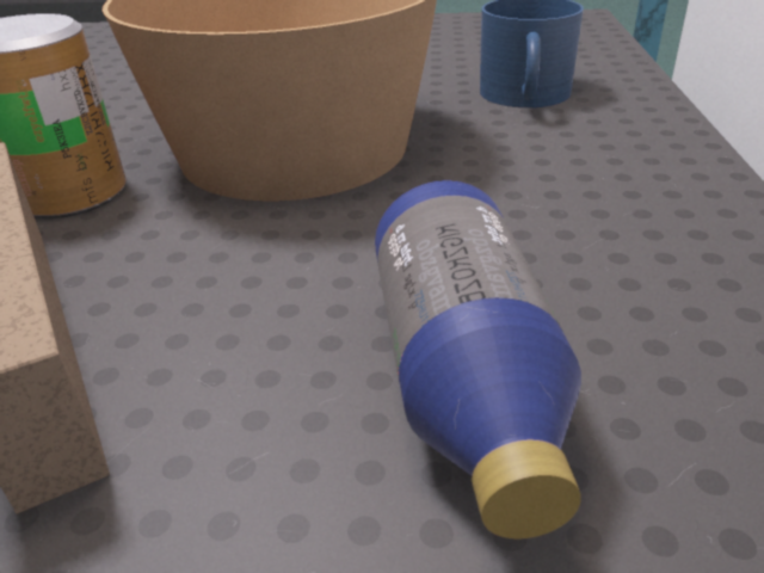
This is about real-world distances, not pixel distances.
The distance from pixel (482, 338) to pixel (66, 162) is 31 centimetres.
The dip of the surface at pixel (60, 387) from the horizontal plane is 90°.
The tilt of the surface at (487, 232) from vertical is 69°.
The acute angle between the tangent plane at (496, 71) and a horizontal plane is 89°.
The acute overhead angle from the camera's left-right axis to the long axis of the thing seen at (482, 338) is 84°.
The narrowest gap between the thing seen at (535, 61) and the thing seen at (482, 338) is 23 centimetres.
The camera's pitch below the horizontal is 35°.
